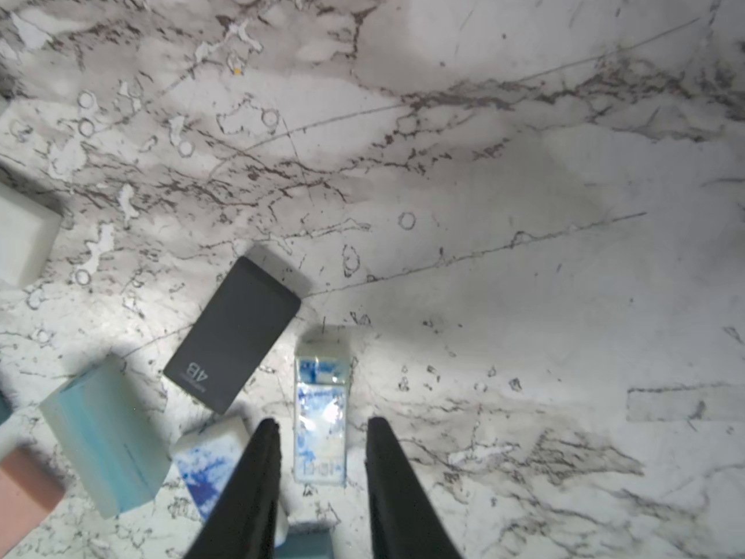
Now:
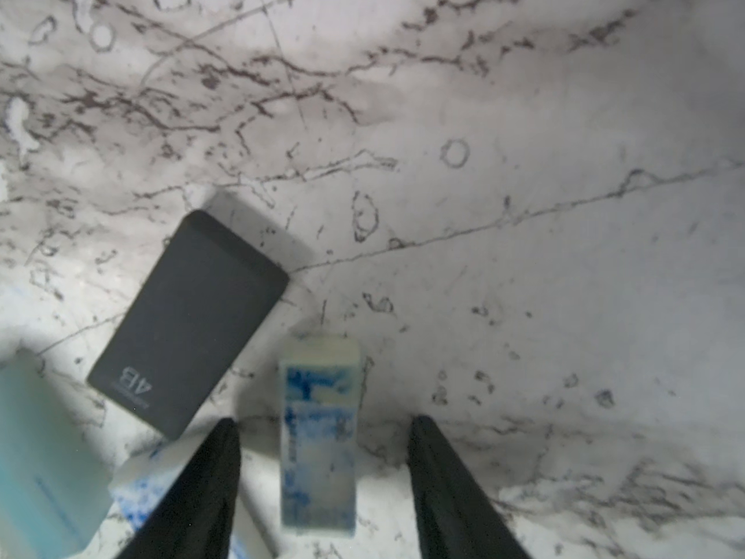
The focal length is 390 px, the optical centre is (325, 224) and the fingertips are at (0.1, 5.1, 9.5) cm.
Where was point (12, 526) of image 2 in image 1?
[102, 481]
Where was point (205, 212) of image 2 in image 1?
[246, 258]
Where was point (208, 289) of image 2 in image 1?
[249, 308]
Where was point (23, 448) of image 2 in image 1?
[114, 423]
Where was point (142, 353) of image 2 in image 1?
[202, 353]
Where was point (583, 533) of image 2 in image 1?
[510, 488]
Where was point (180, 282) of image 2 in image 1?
[230, 305]
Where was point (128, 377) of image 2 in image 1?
[192, 369]
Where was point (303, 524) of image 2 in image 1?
[309, 477]
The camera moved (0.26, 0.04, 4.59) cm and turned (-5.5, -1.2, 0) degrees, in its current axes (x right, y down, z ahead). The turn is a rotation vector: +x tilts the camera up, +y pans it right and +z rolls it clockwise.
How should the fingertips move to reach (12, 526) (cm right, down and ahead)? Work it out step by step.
In image 1: (102, 481)
Lens distortion: small
With the camera's turn undone = (102, 481) rotated by (5.5, 1.2, 0) degrees = (125, 428)
Parallax in x = 125 − 12 = 113 px
Pixels from centre = 125 − 325 = -200 px
Depth = (focal length × move right − pixels from centre × move ahead) ÷ parallax = (390 × 0.26 − (-200) × 4.59) ÷ 113 = (101.4 − (-918)) ÷ 113 = 1019.4 ÷ 113 = 9.0 cm
Right of the camera ≈ -7.3 cm
Down from the camera ≈ 6.6 cm
From the fingertips = (right, down, depth) − fingertips = (-7.3, 6.6, 9.0) − (0.1, 5.1, 9.5) = (-7.4, 1.5, -0.5) cm
Between the fingers? no
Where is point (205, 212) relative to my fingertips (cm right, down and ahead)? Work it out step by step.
In image 1: (246, 258)
Lens distortion: small
With the camera's turn undone = (246, 258) rotated by (5.5, 1.2, 0) degrees = (255, 220)
Parallax in x = 255 − 205 = 50 px
Pixels from centre = 255 − 325 = -70 px
Depth = (focal length × move right − pixels from centre × move ahead) ÷ parallax = (390 × 0.26 − (-70) × 4.59) ÷ 50 = (101.4 − (-321.3)) ÷ 50 = 422.7 ÷ 50 = 8.5 cm
Right of the camera = (x − centre x) × depth ÷ focal length = (205 − 325) × 8.5 ÷ 390 = -2.6 cm
Down from the camera = (y − centre y) × depth ÷ focal length = (212 − 224) × 8.5 ÷ 390 = -0.3 cm
From the fingertips = (right, down, depth) − fingertips = (-2.6, -0.3, 8.5) − (0.1, 5.1, 9.5) = (-2.7, -5.4, -1.0) cm
Between the fingers? no
